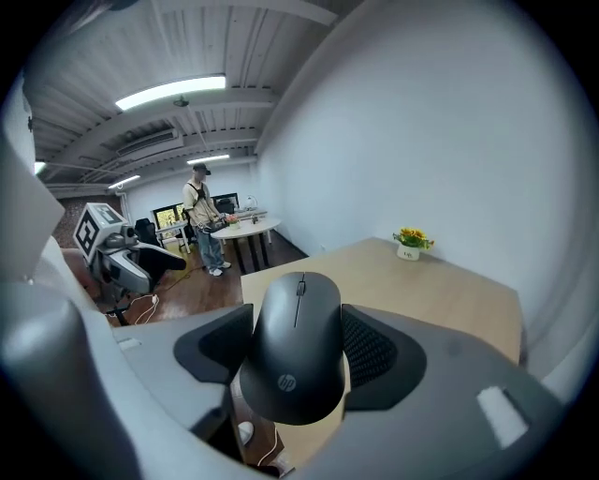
Who is nearer to the camera, the black computer mouse seen at (300, 349) or the person seen at (200, 225)? black computer mouse
Let me check the distance from the spot at pixel (379, 316) to the black computer mouse seen at (300, 349). I need it in m. Number only. 0.05
camera to the spot at pixel (367, 145) distance pls
I need it in m. Number only. 0.94
